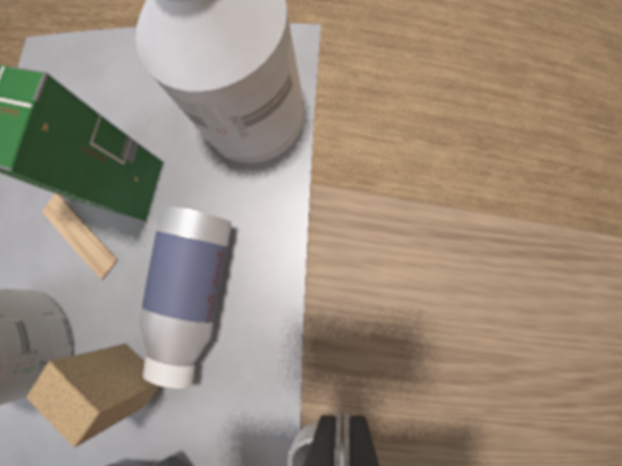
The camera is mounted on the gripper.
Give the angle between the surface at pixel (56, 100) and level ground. 90°
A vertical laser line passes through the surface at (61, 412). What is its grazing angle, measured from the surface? 90°
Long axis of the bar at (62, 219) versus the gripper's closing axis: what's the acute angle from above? 38°
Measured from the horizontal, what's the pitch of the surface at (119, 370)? 90°
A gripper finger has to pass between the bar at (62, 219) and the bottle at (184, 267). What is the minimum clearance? 0.037 m
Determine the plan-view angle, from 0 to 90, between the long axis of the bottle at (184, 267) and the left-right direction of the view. 79°
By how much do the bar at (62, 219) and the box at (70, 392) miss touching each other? 0.045 m
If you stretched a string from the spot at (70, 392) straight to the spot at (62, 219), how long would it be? 0.145 m
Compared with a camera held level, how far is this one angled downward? 83°
